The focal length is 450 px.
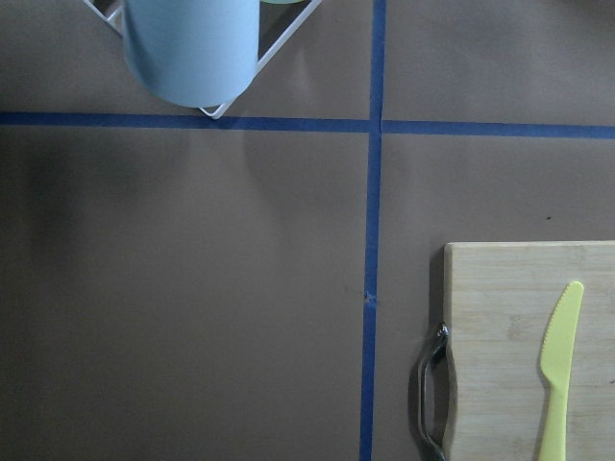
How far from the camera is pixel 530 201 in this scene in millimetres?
337

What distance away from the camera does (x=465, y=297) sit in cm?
32.6

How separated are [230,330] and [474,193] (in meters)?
0.212

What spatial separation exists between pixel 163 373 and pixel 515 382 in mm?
262

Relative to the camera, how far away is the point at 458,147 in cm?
33.5

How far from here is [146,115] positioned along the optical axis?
0.333 m

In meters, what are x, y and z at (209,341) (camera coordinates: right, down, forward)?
(-0.074, 0.082, 0.339)

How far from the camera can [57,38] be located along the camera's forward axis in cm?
32.9

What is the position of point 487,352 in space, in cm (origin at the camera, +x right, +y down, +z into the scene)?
(13.1, 8.8, 32.7)

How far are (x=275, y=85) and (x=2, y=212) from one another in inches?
8.86

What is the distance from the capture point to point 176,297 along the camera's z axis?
0.338 metres

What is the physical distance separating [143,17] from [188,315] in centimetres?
21.1

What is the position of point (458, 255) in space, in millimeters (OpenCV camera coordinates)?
(110, 17, 325)

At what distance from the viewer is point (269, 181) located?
335 mm

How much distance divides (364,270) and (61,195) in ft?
0.769

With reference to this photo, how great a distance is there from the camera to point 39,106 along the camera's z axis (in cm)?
33.1

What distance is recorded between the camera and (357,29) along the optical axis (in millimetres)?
331

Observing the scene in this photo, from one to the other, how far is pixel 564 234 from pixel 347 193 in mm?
168
